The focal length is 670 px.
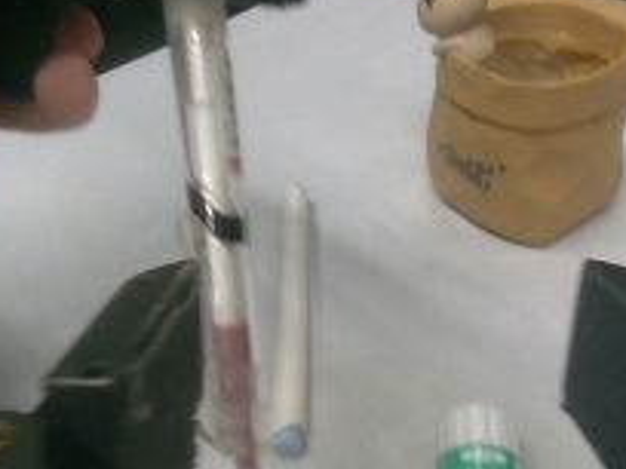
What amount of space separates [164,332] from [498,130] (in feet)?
0.669

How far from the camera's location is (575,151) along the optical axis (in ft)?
0.830

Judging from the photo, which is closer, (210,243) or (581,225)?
(210,243)

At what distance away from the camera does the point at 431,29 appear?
26.4 cm

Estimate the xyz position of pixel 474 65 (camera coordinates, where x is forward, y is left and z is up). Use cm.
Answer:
(25.3, -6.0, 6.3)

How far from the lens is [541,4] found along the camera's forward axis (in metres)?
0.289

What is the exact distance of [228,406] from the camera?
0.131 metres

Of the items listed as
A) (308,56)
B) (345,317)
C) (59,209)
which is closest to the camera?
(345,317)

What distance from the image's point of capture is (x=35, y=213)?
0.364 m

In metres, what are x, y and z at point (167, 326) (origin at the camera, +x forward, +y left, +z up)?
(0.081, 0.018, -0.011)

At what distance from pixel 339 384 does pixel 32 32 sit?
15.1 cm

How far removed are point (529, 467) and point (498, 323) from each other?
0.062m

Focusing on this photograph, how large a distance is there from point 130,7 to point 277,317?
0.354 meters

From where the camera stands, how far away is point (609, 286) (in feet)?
0.289

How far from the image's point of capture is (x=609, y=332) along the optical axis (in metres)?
0.088

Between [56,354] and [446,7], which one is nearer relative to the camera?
[446,7]

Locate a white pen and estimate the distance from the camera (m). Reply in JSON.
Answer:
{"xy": [289, 323], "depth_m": 0.256}

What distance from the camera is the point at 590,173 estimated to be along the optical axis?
0.867ft
